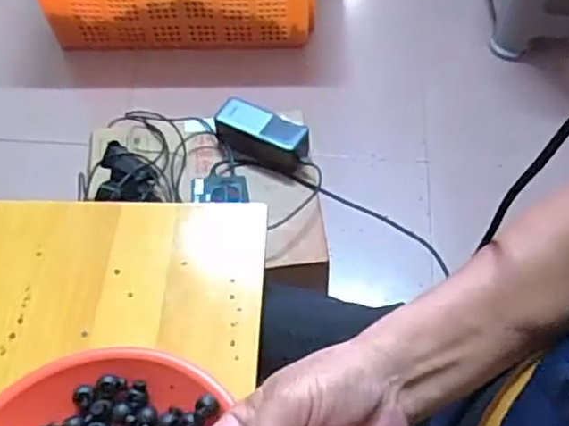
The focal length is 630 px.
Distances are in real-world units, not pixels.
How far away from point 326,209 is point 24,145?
23.09 inches

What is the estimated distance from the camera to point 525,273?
376 millimetres

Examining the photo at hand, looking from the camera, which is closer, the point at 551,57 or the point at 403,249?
the point at 403,249

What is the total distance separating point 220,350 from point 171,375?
42 millimetres

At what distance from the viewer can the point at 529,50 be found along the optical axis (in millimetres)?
1346

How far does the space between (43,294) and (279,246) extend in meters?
0.371

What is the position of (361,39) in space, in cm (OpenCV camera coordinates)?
(20.0, -43.6, 161.7)

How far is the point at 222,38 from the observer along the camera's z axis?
1355 millimetres

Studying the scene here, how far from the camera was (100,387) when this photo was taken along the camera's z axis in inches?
17.04

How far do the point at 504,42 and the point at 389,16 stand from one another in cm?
38.0

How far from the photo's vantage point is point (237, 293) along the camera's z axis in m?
0.492

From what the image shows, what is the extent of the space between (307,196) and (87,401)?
495 millimetres

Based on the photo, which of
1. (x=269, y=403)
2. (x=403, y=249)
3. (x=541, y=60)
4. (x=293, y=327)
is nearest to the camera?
(x=269, y=403)

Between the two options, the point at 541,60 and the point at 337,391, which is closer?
the point at 337,391

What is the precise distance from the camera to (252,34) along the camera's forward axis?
134.9 cm

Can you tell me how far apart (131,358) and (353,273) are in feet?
2.121

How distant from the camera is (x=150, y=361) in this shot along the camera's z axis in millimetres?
442

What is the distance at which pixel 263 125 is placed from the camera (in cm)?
88.6

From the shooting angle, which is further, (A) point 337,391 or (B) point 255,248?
(B) point 255,248

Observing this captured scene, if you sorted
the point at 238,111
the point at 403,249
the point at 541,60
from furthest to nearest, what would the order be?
the point at 541,60, the point at 403,249, the point at 238,111

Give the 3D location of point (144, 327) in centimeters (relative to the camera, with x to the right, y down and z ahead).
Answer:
(-10.2, 8.6, 47.6)

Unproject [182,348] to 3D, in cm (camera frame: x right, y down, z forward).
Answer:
(-7.3, 10.0, 46.6)

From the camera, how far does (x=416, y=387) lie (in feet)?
1.112
